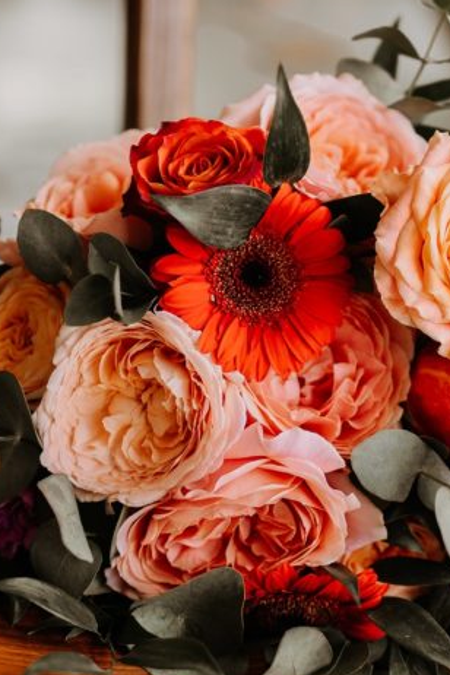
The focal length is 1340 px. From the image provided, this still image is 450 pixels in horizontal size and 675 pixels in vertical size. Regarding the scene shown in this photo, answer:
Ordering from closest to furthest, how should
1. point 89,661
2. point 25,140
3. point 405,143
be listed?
1. point 89,661
2. point 405,143
3. point 25,140

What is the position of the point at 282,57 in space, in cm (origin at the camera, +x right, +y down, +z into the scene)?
(16, -75, 362)

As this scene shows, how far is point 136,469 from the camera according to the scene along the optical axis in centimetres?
56

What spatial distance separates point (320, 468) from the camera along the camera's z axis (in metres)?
0.55

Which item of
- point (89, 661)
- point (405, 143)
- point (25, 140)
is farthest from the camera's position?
point (25, 140)

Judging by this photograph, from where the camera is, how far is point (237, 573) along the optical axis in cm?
55

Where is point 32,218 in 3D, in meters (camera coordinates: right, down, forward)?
(-0.08, -0.05, 0.59)

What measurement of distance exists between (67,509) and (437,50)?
301 cm

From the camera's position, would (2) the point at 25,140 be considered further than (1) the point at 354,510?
Yes

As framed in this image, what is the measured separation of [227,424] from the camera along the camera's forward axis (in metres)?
0.54

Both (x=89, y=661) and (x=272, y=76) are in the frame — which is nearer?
(x=89, y=661)

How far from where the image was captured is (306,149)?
1.88 feet

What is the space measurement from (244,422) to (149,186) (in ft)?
0.36

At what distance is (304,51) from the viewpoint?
3.68 metres

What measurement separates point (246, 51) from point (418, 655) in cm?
321

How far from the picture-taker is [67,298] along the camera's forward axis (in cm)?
59

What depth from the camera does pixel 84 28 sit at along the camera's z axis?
397cm

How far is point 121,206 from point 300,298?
96 mm

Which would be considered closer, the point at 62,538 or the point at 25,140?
the point at 62,538

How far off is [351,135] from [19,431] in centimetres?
21

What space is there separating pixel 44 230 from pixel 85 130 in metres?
2.57

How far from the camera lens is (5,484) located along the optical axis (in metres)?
0.58

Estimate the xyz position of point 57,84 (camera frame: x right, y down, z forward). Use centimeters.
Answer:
(-42, -64, 343)
